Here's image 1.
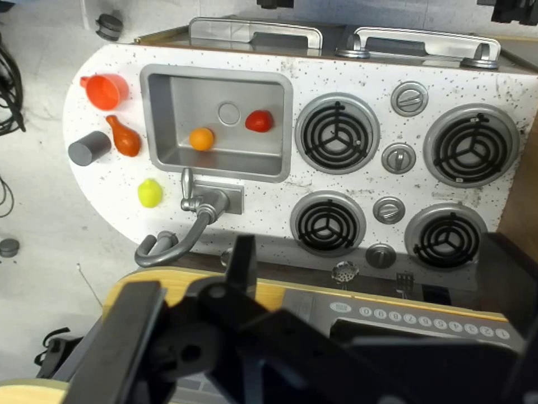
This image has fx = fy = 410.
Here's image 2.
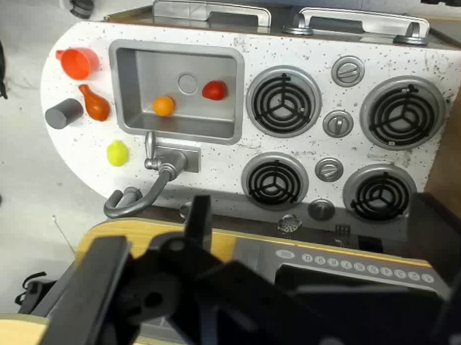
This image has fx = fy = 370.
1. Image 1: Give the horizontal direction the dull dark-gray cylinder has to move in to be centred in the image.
Right.
